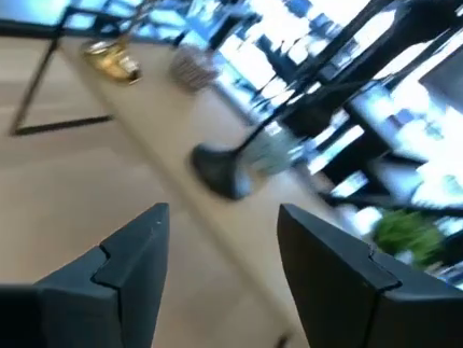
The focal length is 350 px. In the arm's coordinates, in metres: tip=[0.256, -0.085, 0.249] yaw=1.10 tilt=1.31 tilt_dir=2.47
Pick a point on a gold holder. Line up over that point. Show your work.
Gold holder: at (107, 56)
Going straight down, the gripper lands: below the image
Gap right in the image: about -0.043 m
Gap up in the image: about 0.268 m
Image right, in the arm's axes = (cos(yaw), sin(yaw)) = (cos(1.10), sin(1.10)) = (0.454, 0.891)
Image up, in the arm's axes = (-sin(yaw), cos(yaw)) = (-0.891, 0.454)
Move = gap right * image right + gap up * image up = -0.043 * (0.454, 0.891) + 0.268 * (-0.891, 0.454) = (-0.258, 0.083) m
Goal = tip + move = (0.256, -0.085) + (-0.258, 0.083) = (-0.002, -0.002) m
Distance to move = sqrt((-0.258)^2 + 0.083^2) = 0.271 m
Lined up already (within 0.02 m)? 0.271 >= 0.02, so no
